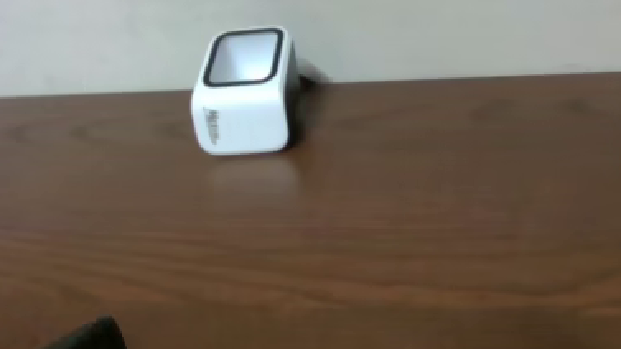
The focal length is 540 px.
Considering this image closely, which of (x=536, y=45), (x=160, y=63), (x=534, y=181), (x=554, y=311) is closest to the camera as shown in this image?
(x=554, y=311)

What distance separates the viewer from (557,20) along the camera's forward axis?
52.8 centimetres

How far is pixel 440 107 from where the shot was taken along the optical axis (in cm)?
54.0

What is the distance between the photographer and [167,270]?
0.40 metres

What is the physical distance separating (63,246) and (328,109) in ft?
0.92

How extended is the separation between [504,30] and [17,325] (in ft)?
1.64

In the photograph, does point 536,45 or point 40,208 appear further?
point 536,45

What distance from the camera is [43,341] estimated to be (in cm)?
35.7

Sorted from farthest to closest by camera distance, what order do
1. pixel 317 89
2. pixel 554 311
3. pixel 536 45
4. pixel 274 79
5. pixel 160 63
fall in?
pixel 160 63
pixel 317 89
pixel 536 45
pixel 274 79
pixel 554 311

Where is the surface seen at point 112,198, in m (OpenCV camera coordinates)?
(-0.170, 0.020, 0.494)

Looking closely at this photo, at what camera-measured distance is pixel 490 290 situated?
32.2 cm

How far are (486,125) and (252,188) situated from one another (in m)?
0.23

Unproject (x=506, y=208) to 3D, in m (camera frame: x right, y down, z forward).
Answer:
(0.147, 0.025, 0.386)

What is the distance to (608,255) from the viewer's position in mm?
326

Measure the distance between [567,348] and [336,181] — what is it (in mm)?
232

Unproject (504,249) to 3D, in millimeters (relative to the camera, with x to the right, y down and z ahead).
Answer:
(132, 51, 349)

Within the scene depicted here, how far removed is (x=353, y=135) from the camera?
52.1cm

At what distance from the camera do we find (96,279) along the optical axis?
0.40 metres

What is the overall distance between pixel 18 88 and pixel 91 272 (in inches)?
17.96

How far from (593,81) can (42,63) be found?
67.3 cm

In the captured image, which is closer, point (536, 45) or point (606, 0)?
point (606, 0)

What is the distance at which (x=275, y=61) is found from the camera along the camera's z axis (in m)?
0.51

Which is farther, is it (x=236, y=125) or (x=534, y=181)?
(x=236, y=125)
